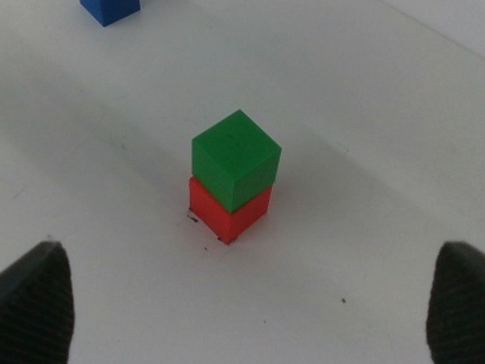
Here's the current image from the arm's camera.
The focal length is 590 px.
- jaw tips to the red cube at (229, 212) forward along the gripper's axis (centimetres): 31.6
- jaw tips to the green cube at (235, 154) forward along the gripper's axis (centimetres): 30.5
